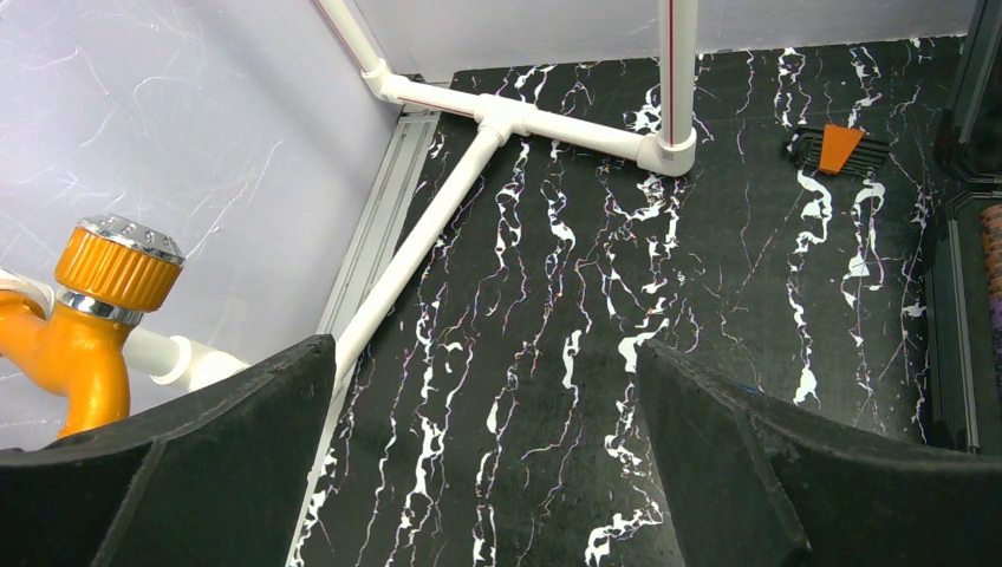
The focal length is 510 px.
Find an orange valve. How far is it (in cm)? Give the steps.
Location: (119, 265)
Edges: (50, 391), (114, 215)
Size in pixels = sqrt((114 - 50)^2 + (391 - 215)^2) = 187 px
True size ≈ 6.8 cm
Distance from the camera = focal length * true size / size in pixels = 510 * 6.8 / 187 = 18.5 cm
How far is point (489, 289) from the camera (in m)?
0.491
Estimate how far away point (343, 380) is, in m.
0.491
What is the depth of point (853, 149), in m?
0.439
